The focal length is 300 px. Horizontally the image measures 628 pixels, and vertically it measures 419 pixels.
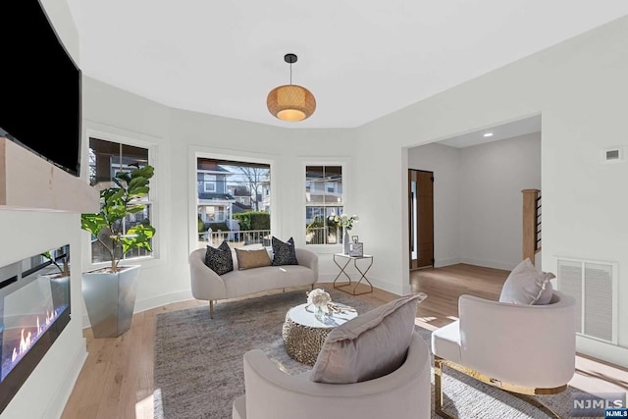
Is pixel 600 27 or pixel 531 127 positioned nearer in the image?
pixel 600 27

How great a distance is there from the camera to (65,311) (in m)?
2.19

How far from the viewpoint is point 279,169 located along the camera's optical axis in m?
5.20

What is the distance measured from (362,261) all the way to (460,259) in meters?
3.19

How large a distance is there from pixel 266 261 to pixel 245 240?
970 mm

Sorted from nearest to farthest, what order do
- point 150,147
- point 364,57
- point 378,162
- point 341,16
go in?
point 341,16
point 364,57
point 150,147
point 378,162

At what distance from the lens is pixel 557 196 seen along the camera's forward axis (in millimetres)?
2805

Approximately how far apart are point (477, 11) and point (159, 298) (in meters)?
4.69

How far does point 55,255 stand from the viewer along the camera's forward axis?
206cm

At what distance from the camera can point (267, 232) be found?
5.26 metres

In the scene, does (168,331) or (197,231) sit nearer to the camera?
(168,331)

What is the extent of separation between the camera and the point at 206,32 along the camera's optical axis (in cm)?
252

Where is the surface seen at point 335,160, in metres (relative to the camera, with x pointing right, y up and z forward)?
(0.38, 0.89, 5.39)

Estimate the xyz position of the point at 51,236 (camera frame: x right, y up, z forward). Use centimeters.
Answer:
(-175, -18, 197)

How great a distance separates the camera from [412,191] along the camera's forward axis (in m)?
6.34

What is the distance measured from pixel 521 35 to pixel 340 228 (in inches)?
145

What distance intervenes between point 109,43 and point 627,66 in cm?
440

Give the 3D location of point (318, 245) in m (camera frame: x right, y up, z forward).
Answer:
(0.08, -0.66, 5.41)

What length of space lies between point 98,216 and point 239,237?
231 cm

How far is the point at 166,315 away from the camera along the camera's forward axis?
144 inches

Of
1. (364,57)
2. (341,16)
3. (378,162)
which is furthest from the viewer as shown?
(378,162)

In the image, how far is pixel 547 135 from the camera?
9.43 feet

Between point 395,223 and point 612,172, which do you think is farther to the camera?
point 395,223
